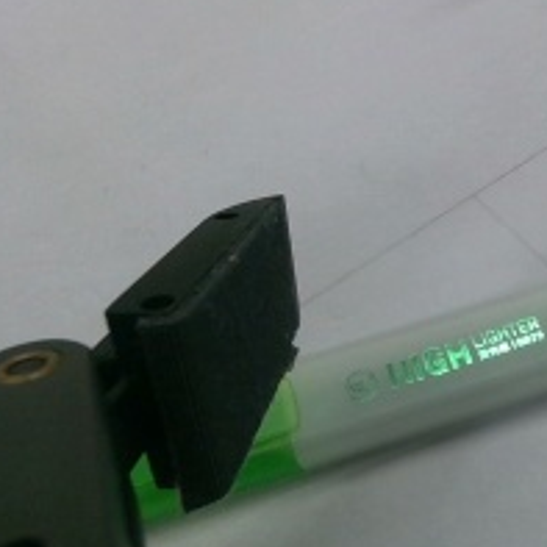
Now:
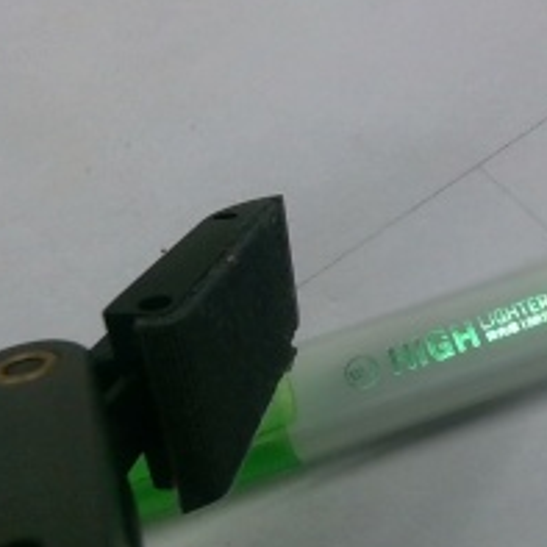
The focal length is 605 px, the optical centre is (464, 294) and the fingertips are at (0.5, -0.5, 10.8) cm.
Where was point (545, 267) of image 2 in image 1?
[534, 292]
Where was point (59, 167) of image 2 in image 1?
[78, 187]
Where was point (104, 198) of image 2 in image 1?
[120, 217]
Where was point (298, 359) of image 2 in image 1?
[299, 360]
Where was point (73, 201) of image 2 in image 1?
[90, 219]
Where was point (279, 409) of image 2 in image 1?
[282, 416]
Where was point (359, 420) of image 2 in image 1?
[358, 430]
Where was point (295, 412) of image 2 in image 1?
[298, 421]
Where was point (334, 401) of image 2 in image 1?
[335, 412]
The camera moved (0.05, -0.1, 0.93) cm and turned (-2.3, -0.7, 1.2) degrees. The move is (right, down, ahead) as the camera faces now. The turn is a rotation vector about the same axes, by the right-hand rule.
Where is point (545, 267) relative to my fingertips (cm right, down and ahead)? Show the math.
Match in image 1: (534, 292)
Lens distortion: small
Corrected for the turn = (534, 292) rotated by (2.3, 0.7, -1.2) degrees = (541, 266)
Parallax in x = 541 - 545 = -4 px, too small to triangulate
Depth: about 13.5 cm
Right of the camera = (x - centre x) * depth / focal length = (545 - 464) * 13.5 / 605 = 1.8 cm
Down from the camera = (y - centre y) * depth / focal length = (267 - 294) * 13.5 / 605 = -0.6 cm
From the fingertips = (right, down, depth) - fingertips = (1.8, -0.6, 13.5) - (0.5, -0.5, 10.8) = (1.3, -0.1, 2.7) cm
Between the fingers? no
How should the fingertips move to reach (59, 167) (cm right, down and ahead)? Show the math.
Match in image 1: (78, 187)
Lens distortion: small
Corrected for the turn = (78, 187) rotated by (2.3, 0.7, -1.2) degrees = (83, 171)
Parallax in x = 83 - 59 = 24 px
Pixels from centre = 83 - 464 = -381 px
Depth = (focal length * move right - pixels from centre * move ahead) / parallax = (605 * 0.05 - (-381) * 0.93) / 24 = (30.25 - (-354.33)) / 24 = 384.58 / 24 = 16.0 cm
Right of the camera = (x - centre x) * depth / focal length = (59 - 464) * 16.0 / 605 = -10.7 cm
Down from the camera = (y - centre y) * depth / focal length = (167 - 294) * 16.0 / 605 = -3.4 cm
From the fingertips = (right, down, depth) - fingertips = (-10.7, -3.4, 16.0) - (0.5, -0.5, 10.8) = (-11.2, -2.9, 5.2) cm
Between the fingers? no
